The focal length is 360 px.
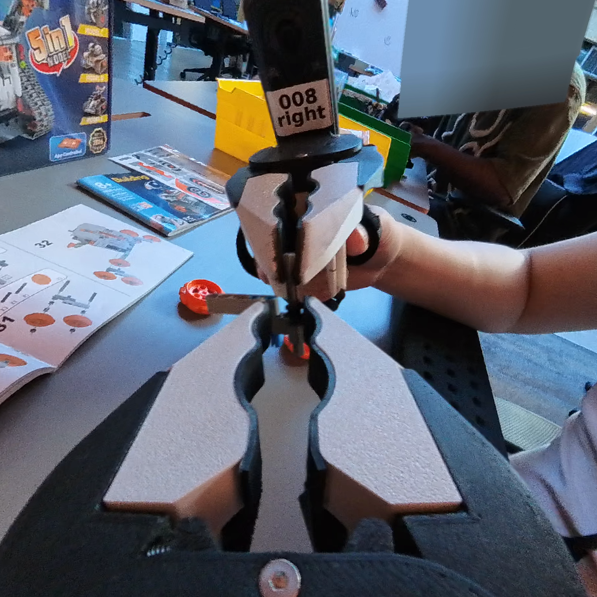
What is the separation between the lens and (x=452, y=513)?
6.0cm

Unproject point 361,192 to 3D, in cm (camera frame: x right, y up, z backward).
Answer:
(3.0, 4.8, -17.6)

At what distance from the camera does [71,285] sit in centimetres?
26.9

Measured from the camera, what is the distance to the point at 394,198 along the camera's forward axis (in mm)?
859

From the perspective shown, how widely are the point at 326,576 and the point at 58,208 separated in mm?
408

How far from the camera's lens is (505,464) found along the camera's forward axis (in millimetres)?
69

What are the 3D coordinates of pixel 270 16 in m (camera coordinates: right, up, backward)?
(-0.016, 0.150, -0.209)

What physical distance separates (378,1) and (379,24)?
0.157 m

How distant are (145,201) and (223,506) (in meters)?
0.407

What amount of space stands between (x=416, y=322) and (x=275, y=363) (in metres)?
0.164

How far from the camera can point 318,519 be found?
0.189 metres

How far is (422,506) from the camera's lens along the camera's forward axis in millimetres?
60

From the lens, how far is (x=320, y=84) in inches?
9.32

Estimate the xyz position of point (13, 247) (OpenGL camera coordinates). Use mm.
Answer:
(-227, 37, -283)

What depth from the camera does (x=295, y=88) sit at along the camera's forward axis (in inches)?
9.36

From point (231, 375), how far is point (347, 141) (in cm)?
19.0

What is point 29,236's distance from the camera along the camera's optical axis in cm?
30.1

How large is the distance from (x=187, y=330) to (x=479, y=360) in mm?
280
